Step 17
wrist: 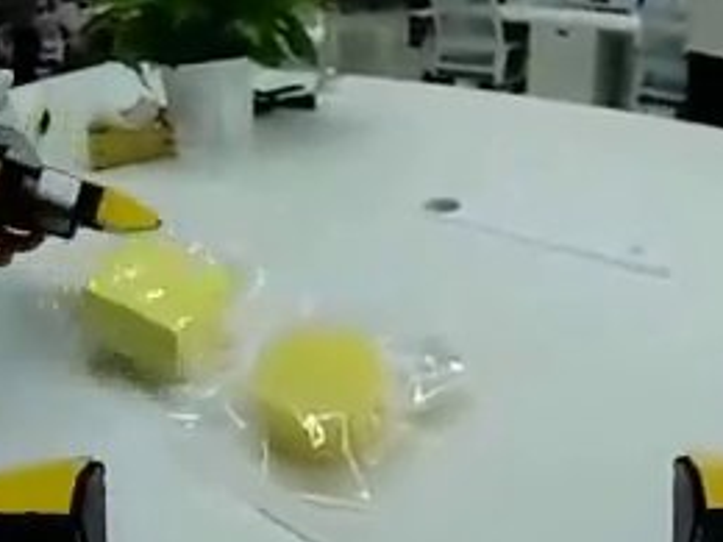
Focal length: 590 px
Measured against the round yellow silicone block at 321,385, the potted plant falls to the left in the image.
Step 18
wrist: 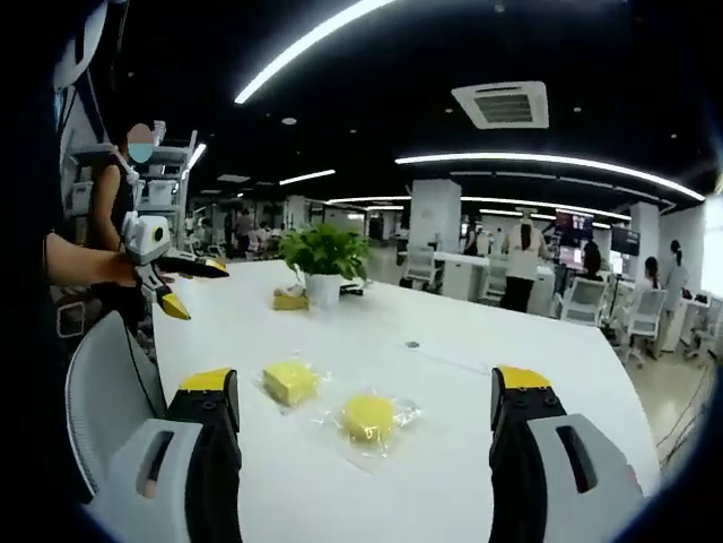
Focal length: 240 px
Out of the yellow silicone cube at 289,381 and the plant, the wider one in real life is the plant.
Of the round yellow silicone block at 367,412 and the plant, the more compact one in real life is the round yellow silicone block.
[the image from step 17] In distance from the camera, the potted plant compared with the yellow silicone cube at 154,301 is farther.
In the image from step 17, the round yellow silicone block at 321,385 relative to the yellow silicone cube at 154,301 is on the right.
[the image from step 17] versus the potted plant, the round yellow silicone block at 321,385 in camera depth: closer
